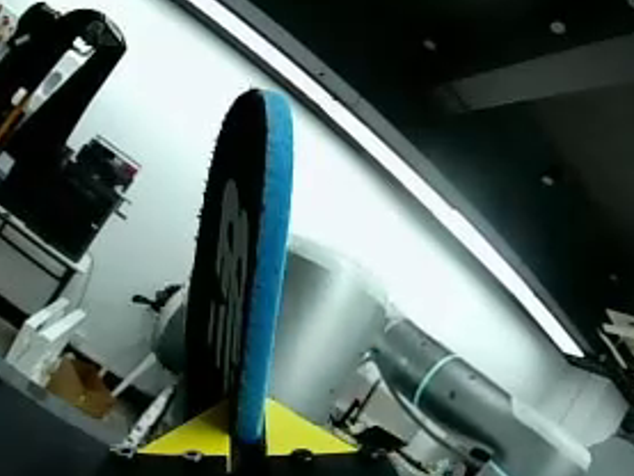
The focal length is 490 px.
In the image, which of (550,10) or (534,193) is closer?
(550,10)

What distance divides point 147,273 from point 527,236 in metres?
2.963

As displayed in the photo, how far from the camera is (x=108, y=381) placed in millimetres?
2949

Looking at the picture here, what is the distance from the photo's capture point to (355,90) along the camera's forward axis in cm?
313.2

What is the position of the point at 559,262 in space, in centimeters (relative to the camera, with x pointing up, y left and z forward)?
(-22.8, -217.2, 392.7)

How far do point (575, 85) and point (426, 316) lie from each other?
2.263 meters

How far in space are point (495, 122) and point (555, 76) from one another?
132.6 cm

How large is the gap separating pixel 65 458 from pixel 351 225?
9.659ft

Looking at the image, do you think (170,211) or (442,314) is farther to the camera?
(442,314)

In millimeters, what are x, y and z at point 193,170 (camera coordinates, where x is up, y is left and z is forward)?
(447, 814, 3105)

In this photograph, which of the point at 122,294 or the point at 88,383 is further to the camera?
the point at 122,294

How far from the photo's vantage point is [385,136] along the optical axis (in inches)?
125.69

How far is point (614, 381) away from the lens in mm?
4205

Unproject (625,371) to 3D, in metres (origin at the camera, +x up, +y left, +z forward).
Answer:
(-1.334, -3.114, 3.974)

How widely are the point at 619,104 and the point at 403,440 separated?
2.785 meters

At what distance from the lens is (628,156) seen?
280.3 cm

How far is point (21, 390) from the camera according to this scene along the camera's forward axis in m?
0.854

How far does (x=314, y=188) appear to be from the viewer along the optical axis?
11.279 feet

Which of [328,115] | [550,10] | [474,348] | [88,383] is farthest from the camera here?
[474,348]

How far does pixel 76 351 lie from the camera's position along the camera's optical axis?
2869 millimetres

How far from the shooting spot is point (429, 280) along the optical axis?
3864 millimetres

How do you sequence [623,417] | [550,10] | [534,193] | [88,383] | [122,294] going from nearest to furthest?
[550,10] → [88,383] → [122,294] → [534,193] → [623,417]

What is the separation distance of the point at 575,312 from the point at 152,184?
3.842m
